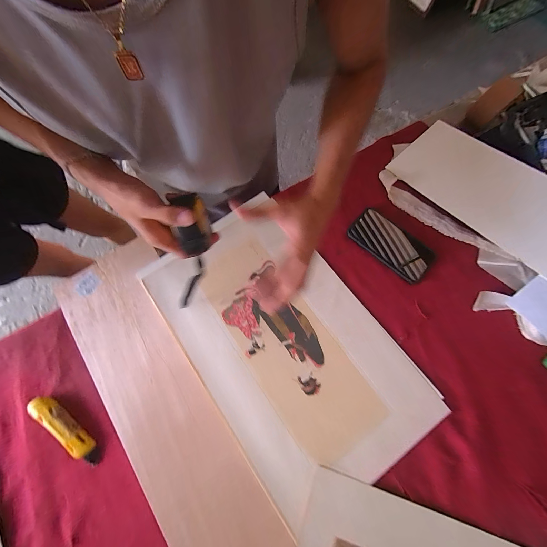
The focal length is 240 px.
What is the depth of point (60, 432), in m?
0.384
